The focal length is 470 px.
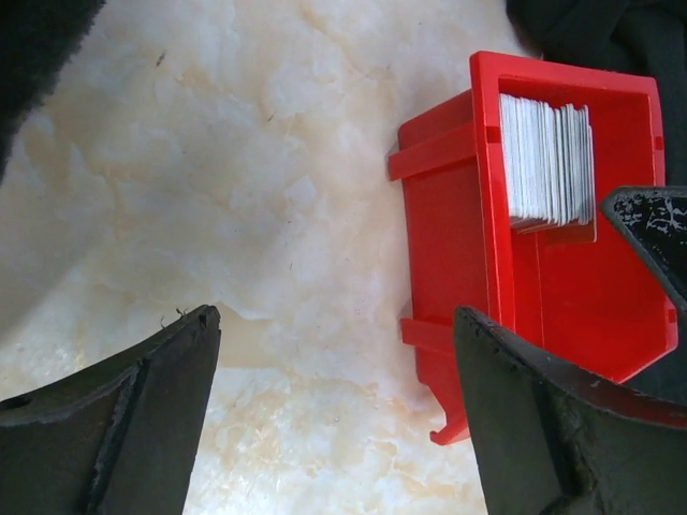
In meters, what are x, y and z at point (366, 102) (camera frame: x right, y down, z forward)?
(0.013, -0.085, 0.255)

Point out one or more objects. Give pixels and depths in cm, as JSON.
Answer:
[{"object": "bin", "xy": [537, 258], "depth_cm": 30.3}]

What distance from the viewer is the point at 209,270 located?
0.216 m

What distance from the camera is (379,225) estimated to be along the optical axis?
0.256 meters

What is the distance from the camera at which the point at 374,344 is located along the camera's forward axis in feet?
0.831

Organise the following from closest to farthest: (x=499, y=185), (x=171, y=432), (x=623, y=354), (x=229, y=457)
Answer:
(x=171, y=432)
(x=499, y=185)
(x=229, y=457)
(x=623, y=354)

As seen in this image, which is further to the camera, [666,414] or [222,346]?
[222,346]

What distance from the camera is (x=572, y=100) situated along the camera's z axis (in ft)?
0.751

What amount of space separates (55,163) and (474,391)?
185 millimetres

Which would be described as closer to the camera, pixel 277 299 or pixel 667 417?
pixel 667 417

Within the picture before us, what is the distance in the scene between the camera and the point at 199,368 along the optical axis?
12.6 centimetres

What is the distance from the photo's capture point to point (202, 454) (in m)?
0.212

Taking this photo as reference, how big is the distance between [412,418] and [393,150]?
152 millimetres

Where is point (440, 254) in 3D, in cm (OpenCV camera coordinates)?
(4.8, -0.1, 23.2)

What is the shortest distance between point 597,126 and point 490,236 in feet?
0.387

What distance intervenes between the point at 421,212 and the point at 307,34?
11.1cm

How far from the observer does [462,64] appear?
0.286 m

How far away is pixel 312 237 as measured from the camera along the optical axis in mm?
239
